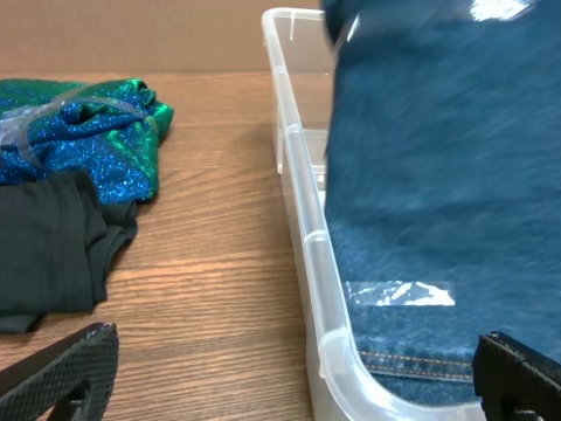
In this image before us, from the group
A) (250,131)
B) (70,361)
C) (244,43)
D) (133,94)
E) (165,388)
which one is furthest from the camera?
(244,43)

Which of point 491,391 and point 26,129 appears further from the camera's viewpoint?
point 26,129

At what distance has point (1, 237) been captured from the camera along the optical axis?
266mm

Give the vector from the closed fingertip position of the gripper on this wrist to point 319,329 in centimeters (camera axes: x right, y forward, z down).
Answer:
(1.0, 3.7, 0.8)

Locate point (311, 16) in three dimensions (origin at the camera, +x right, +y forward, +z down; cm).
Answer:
(3.1, 37.1, -19.0)

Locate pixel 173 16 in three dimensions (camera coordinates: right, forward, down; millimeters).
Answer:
(-147, 532, -268)

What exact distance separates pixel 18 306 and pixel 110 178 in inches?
4.77

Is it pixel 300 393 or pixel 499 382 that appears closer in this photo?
pixel 499 382

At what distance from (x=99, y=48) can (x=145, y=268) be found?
0.392m

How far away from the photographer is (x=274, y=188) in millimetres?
379

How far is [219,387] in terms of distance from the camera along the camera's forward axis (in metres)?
0.231

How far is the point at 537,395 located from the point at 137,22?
596mm

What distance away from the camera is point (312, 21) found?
14.67 inches

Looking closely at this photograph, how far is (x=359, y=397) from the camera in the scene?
0.376ft

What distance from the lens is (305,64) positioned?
1.307ft

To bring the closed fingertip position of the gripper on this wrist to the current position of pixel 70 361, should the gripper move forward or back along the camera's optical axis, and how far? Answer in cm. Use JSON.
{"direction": "back", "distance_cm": 1.7}

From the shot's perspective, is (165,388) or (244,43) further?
(244,43)

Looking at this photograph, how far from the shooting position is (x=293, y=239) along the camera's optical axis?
0.304 meters

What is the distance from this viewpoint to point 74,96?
1.221 ft

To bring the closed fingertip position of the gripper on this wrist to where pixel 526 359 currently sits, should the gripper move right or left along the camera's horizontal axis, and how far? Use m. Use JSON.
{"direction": "right", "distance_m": 0.046}

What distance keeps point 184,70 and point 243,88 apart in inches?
4.04

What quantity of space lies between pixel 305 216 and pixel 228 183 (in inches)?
8.72

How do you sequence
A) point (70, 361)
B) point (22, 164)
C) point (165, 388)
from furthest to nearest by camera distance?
point (22, 164)
point (165, 388)
point (70, 361)

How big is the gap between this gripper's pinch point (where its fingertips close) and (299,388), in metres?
0.158

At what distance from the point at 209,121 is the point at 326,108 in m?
0.144

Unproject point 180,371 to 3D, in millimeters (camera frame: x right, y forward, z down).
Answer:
(-62, 237, 100)

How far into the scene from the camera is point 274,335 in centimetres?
25.9
